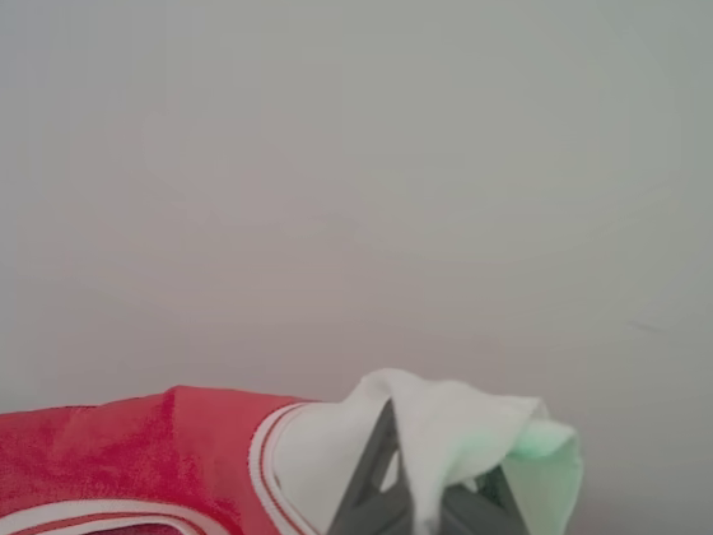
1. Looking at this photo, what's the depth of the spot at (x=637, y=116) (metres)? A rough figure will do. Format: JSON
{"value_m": 0.21}
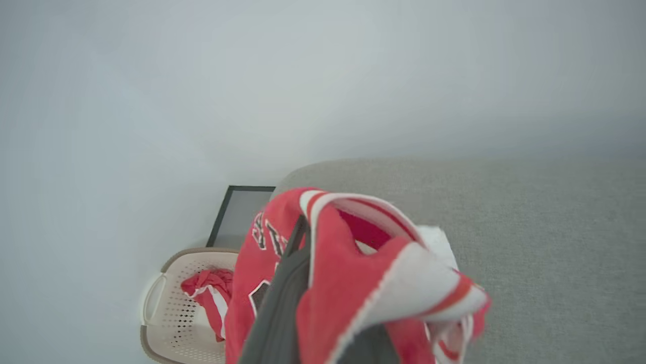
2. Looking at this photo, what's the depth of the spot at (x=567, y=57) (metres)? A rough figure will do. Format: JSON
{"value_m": 0.29}
